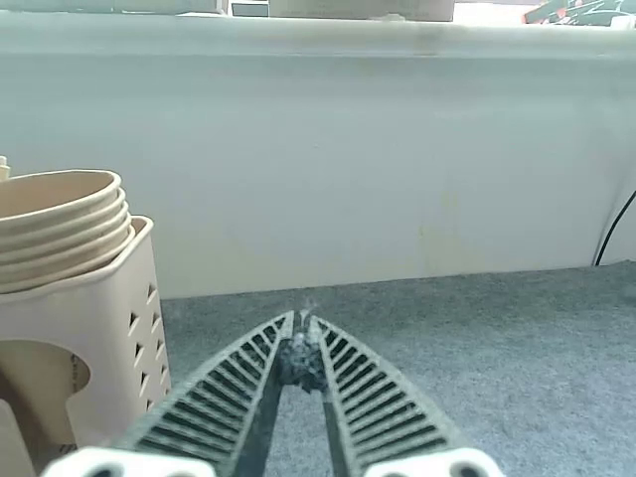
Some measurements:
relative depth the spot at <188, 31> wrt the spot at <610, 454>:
8cm
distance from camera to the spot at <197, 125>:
42cm
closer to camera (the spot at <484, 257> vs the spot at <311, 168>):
the spot at <311, 168>
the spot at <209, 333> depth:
42cm
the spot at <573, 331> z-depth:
42cm
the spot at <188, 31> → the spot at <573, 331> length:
43cm
